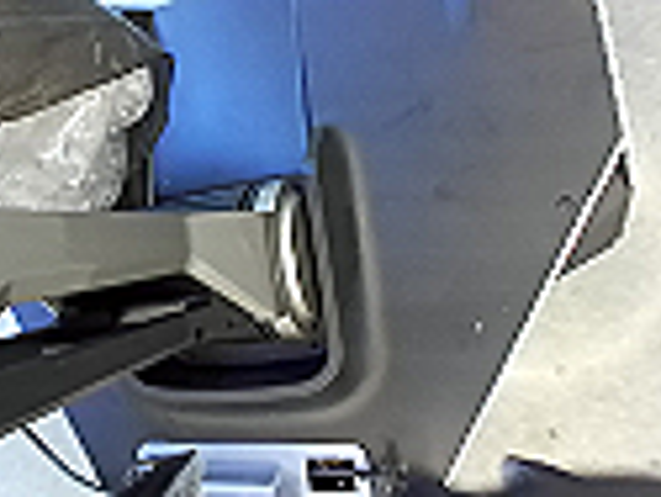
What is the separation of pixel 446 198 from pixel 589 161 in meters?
0.103

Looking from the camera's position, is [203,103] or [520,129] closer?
[520,129]

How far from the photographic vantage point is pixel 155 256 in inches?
9.20

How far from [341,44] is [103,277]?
321mm

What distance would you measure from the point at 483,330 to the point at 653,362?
38.4cm

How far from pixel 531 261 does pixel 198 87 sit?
0.390 metres

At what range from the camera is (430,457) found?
38.9 cm

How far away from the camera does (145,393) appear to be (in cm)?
44.9

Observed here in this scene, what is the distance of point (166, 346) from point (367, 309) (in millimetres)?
194

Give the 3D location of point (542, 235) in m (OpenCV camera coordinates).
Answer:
(0.158, -0.010, 0.378)

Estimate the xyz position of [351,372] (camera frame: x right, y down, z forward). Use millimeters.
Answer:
(17, 105, 406)

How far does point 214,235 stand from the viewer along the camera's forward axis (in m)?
0.281

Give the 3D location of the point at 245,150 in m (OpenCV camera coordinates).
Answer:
(-0.086, -0.100, 0.481)

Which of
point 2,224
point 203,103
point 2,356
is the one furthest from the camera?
point 203,103

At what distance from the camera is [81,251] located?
7.45 inches

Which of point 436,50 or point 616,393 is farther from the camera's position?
point 616,393

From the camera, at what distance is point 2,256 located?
0.153m

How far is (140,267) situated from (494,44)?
331 millimetres

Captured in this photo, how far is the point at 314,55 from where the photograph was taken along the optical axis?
0.435 metres

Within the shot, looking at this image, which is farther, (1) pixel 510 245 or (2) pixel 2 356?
(1) pixel 510 245

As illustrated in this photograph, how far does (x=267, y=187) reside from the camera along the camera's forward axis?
36.2 cm

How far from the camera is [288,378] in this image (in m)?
0.401

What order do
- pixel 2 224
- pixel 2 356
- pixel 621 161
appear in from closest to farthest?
1. pixel 2 224
2. pixel 2 356
3. pixel 621 161
